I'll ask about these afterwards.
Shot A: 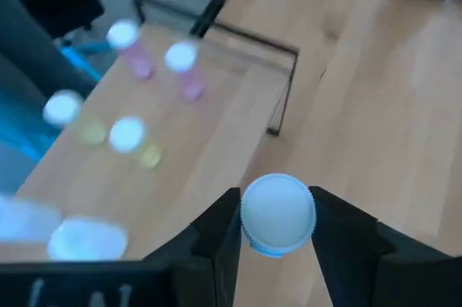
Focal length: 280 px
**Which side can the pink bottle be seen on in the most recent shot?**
left

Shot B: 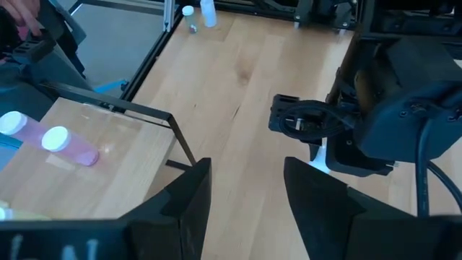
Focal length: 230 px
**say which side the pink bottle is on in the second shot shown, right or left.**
left

